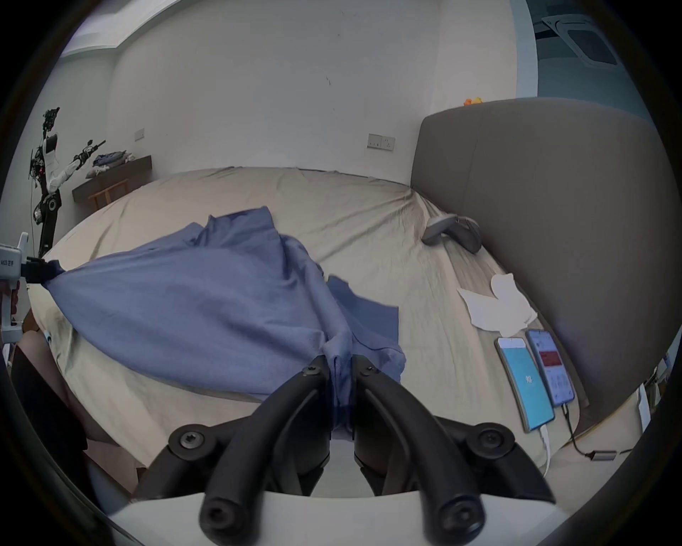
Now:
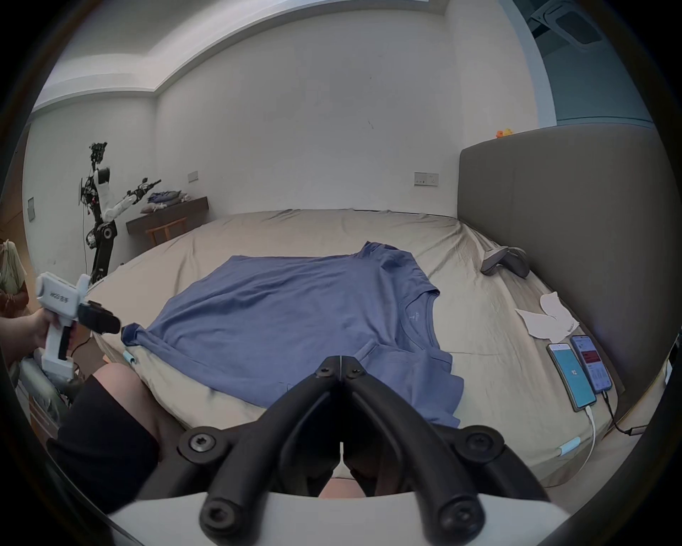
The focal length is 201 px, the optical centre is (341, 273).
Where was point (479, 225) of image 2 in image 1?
[432, 195]
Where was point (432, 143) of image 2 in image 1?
[392, 106]
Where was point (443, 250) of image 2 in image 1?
[382, 213]
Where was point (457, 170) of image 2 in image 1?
[416, 137]
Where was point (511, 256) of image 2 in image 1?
[460, 228]
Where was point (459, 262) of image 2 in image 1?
[397, 228]
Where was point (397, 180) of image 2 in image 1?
[349, 140]
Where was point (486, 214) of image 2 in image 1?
[439, 182]
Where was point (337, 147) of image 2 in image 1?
[288, 102]
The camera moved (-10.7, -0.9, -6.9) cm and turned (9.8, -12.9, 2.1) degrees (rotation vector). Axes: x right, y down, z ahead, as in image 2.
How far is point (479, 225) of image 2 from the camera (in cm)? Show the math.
Match in image 1: (432, 195)
Lens distortion: too large to triangulate
Estimated depth ≈ 90.3 cm
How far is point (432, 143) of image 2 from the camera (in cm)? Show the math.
Match in image 1: (392, 106)
Lens distortion: too large to triangulate
Estimated depth ≈ 112.2 cm
